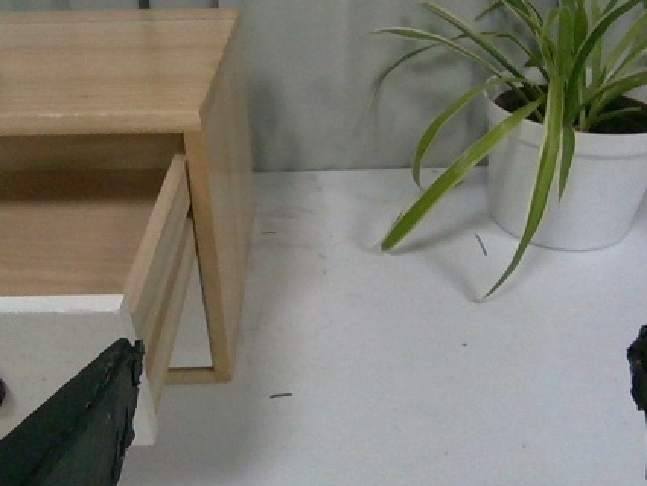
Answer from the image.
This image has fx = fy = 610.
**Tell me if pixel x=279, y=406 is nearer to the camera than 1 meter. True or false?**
True.

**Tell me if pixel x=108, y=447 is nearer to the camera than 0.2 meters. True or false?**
True.

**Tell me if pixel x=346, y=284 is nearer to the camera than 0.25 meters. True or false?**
False.

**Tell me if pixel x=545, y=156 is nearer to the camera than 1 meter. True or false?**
True.

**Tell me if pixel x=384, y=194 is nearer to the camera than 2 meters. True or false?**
True.

